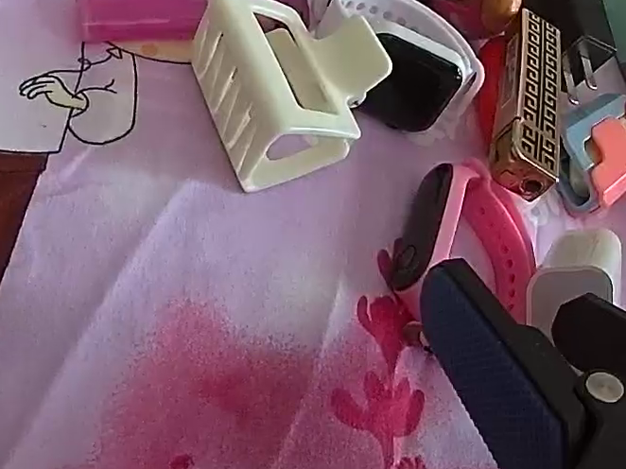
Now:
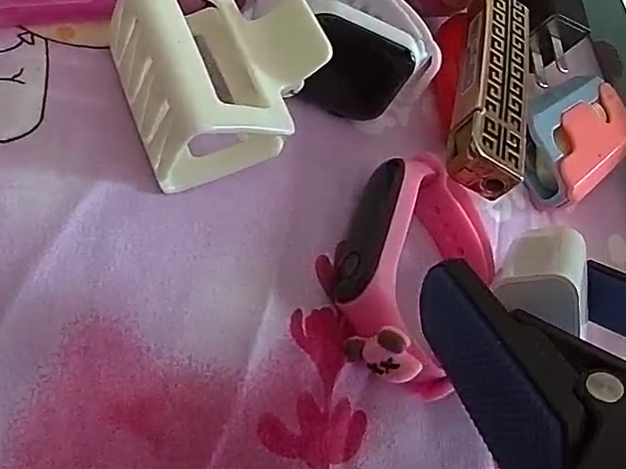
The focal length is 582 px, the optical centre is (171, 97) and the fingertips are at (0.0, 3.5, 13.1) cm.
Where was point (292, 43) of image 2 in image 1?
[356, 58]
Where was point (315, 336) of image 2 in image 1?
[378, 320]
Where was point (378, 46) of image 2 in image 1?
[428, 63]
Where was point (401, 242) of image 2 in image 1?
[450, 238]
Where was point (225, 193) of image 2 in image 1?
[299, 192]
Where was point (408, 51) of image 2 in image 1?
[456, 67]
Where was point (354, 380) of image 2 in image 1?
[413, 362]
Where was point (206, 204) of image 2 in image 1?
[283, 202]
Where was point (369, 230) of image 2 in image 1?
[423, 227]
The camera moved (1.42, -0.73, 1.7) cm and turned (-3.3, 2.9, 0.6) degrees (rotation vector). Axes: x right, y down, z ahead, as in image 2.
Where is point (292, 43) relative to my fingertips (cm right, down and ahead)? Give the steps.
Same point in image 1: (356, 58)
Lens distortion: too large to triangulate
Depth ≈ 15.0 cm
Right of the camera = (x − centre x) × depth / focal length = (292 − 171) × 15.0 / 582 = 3.1 cm
Down from the camera = (y − centre y) × depth / focal length = (43 − 97) × 15.0 / 582 = -1.4 cm
From the fingertips = (right, down, depth) − fingertips = (3.1, -1.4, 15.0) − (0.0, 3.5, 13.1) = (3.1, -4.9, 1.9) cm
Between the fingers? no
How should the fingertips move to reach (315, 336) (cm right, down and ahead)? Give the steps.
Same point in image 1: (378, 320)
Lens distortion: significant, but it mostly cancels in the depth
Corrected for the turn = (378, 320) rotated by (3.3, -2.9, -0.6) degrees = (344, 277)
Disparity in y = 277 − 336 = -59 px
Pixels from centre = 277 − 97 = 180 px
Depth = (focal length × move down − pixels from centre × move ahead) / disparity = (582 × (-0.73) − 180 × 1.7) / (-59) = (-424.86 − 306) / (-59) = -730.86 / (-59) = 12.4 cm
Right of the camera ≈ 3.3 cm
Down from the camera ≈ 5.5 cm
From the fingertips = (right, down, depth) − fingertips = (3.3, 5.5, 12.4) − (0.0, 3.5, 13.1) = (3.3, 2.0, -0.7) cm
Between the fingers? maybe
